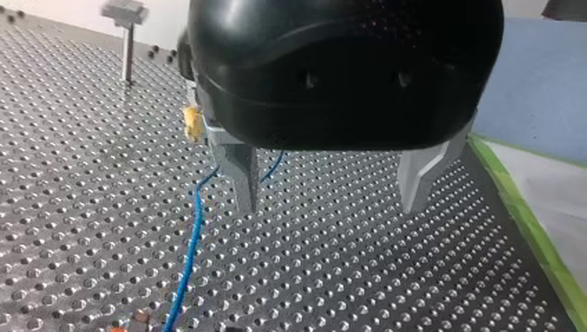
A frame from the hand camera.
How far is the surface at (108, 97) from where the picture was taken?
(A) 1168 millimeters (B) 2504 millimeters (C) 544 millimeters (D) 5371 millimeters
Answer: C
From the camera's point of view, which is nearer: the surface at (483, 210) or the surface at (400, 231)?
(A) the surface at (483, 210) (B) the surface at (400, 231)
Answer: B
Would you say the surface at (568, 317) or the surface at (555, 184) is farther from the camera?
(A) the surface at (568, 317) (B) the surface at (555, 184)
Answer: B
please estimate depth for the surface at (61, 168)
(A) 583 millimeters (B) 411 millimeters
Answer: B
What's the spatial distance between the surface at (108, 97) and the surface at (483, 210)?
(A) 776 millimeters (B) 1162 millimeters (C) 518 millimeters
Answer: C
